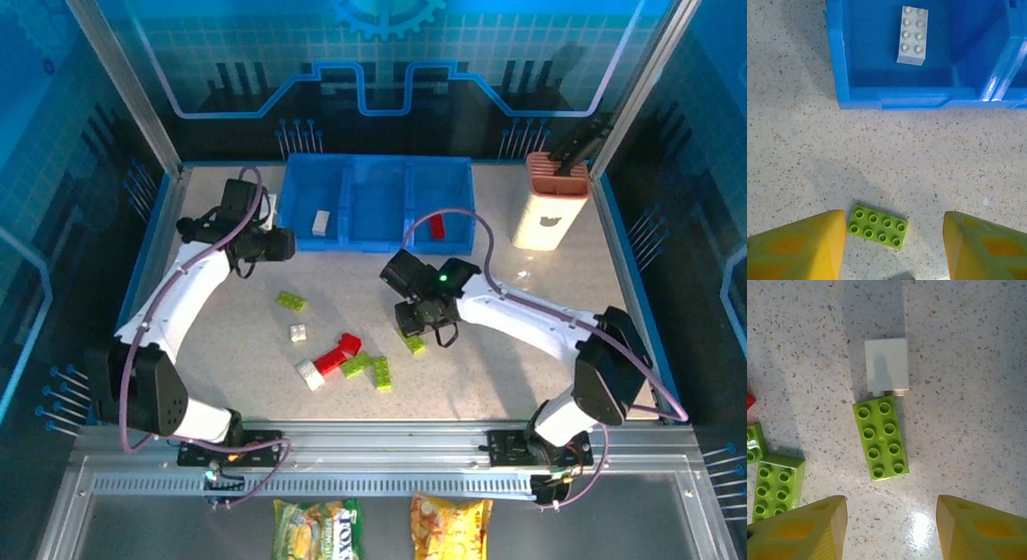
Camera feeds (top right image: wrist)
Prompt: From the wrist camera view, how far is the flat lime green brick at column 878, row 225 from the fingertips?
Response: Approximately 16.5 cm.

